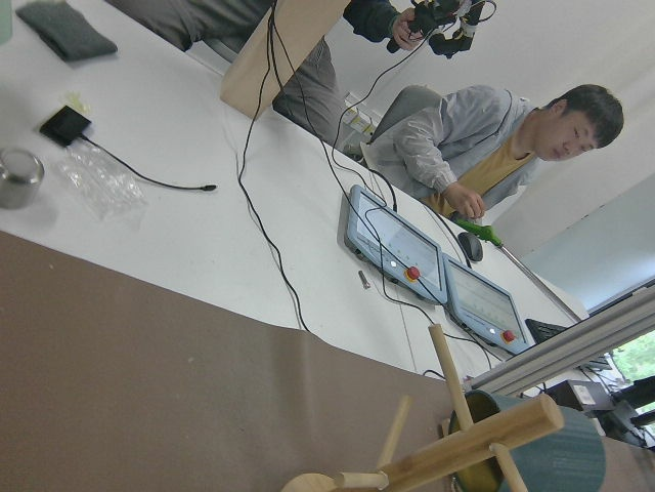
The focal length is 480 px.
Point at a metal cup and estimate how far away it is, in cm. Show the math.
Location: (18, 177)
Opposite edges: (22, 149), (22, 206)
Apparent size = 206 − 149 = 57 px
Physical size ≈ 7.1 cm
Distance from the camera = focal length × physical size ÷ apparent size = 480 × 7.1 ÷ 57 = 59.8 cm
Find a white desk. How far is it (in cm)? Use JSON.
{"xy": [206, 236], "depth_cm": 78.3}
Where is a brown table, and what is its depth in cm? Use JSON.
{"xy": [155, 390], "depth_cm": 45.8}
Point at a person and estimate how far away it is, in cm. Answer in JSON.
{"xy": [501, 144], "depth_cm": 165.9}
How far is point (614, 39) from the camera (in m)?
2.369
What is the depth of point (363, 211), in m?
1.114
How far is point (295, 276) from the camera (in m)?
0.866
